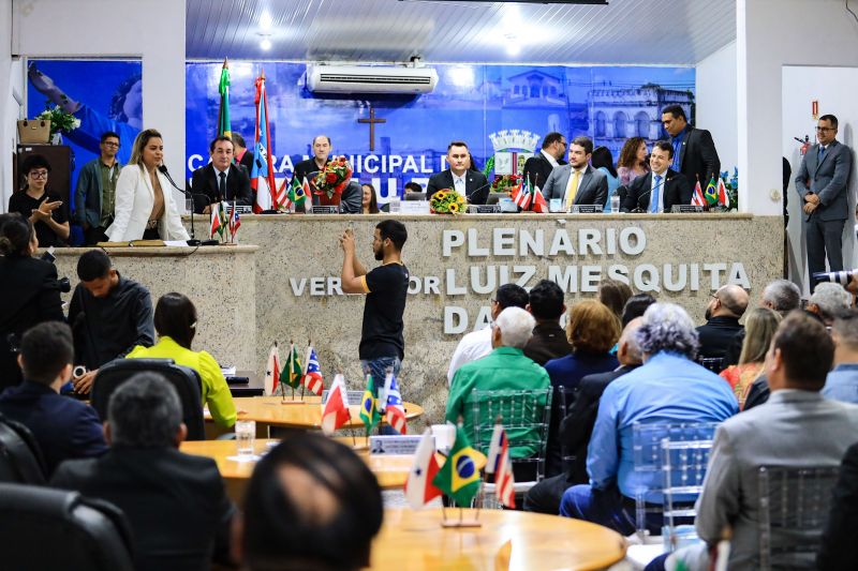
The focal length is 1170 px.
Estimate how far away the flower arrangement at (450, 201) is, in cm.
988.3
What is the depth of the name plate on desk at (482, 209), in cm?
1010.9
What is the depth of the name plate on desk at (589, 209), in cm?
1025.0
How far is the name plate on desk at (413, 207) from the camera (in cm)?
999.2
